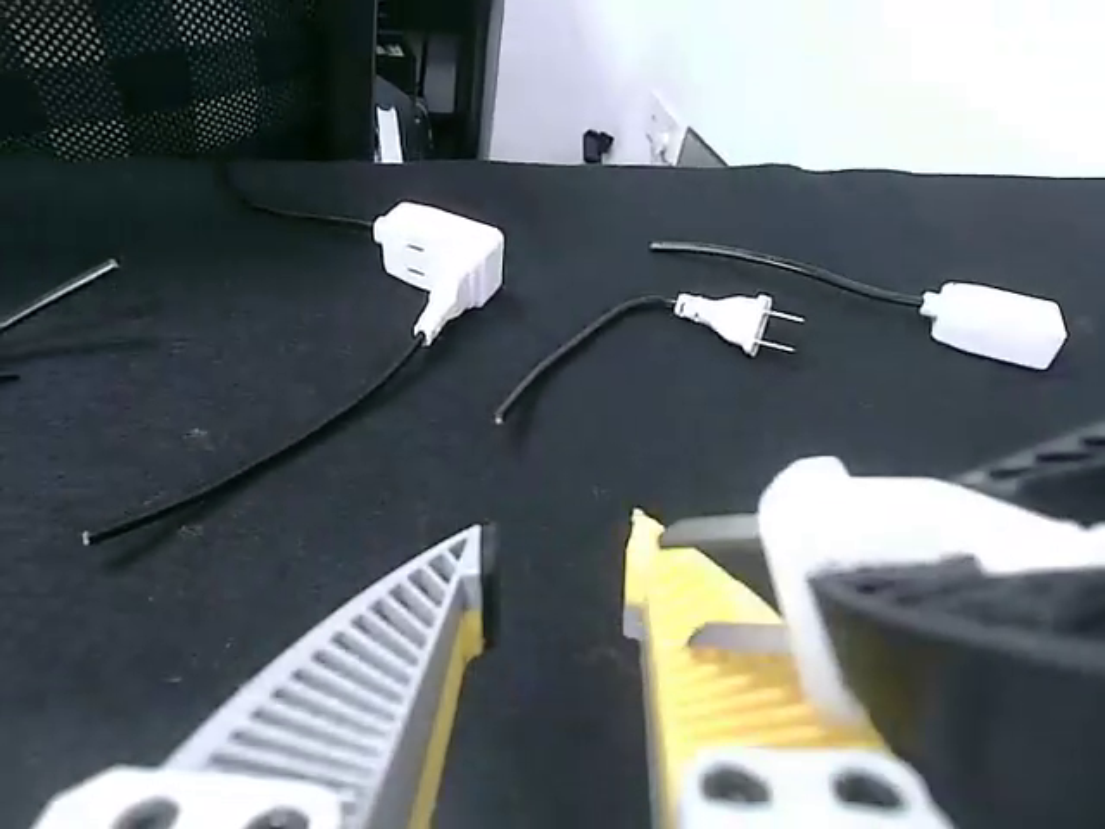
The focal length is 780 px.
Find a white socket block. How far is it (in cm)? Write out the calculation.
Position in the image: (997, 322)
Edge pixels: (984, 358), (1001, 289)
Apparent span = sqrt((1001 - 984)^2 + (358 - 289)^2) = 71 px
Actual span ≈ 3.2 cm
Depth = focal length * actual span / apparent span = 780 * 3.2 / 71 = 35.2 cm
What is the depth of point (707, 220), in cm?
40.2
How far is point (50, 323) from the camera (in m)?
0.28
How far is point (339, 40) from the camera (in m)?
0.46
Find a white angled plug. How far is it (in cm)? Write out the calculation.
Position in the image: (441, 251)
Edge pixels: (399, 281), (503, 234)
Apparent span = sqrt((503 - 399)^2 + (281 - 234)^2) = 114 px
Actual span ≈ 4.8 cm
Depth = focal length * actual span / apparent span = 780 * 4.8 / 114 = 32.8 cm
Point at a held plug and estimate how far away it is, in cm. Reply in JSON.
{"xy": [864, 520], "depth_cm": 7.2}
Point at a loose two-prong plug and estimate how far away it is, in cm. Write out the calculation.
Position in the image: (734, 318)
Edge pixels: (738, 296), (738, 348)
Apparent span = 348 - 296 = 52 px
Actual span ≈ 2.3 cm
Depth = focal length * actual span / apparent span = 780 * 2.3 / 52 = 34.5 cm
